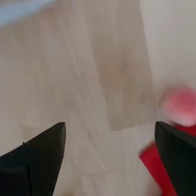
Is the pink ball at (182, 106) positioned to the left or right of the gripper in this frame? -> right
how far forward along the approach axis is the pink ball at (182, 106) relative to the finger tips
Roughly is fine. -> approximately 4 cm
